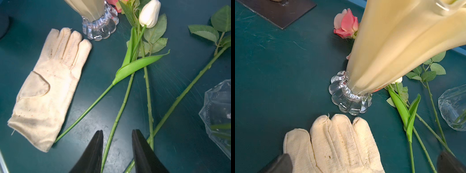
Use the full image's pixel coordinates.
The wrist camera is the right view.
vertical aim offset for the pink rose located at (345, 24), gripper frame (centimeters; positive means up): 1.5
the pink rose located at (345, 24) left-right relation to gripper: left
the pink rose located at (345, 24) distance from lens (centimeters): 34.2
